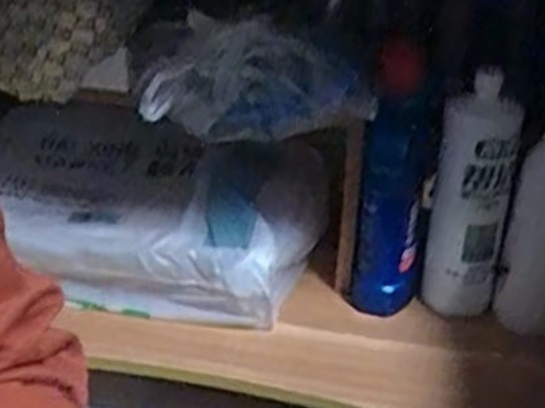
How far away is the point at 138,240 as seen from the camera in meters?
0.883

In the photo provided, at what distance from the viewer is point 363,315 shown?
0.931 metres

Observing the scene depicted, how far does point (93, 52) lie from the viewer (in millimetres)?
815

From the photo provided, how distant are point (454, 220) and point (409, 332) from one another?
128 mm

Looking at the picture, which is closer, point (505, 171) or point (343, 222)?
point (505, 171)

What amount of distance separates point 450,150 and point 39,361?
1.888ft

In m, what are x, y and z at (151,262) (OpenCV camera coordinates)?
(-0.126, 0.062, 0.878)

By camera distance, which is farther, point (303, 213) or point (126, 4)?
point (303, 213)

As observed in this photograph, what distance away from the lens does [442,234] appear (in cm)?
88.9

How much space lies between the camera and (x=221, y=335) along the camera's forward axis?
0.883 m

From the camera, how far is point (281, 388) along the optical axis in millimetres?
823

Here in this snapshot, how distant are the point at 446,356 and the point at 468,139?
0.220 m

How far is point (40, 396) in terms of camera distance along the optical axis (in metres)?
0.302

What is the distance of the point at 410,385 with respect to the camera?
0.838m

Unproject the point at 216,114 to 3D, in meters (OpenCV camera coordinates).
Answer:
(-0.053, -0.085, 0.796)

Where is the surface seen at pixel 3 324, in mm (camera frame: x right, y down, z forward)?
(-95, 42, 293)

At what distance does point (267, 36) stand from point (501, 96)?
0.225m

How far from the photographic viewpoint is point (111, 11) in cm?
80.2

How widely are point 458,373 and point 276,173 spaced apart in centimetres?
30.9

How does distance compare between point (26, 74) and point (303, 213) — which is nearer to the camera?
point (26, 74)

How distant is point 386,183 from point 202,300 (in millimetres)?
223
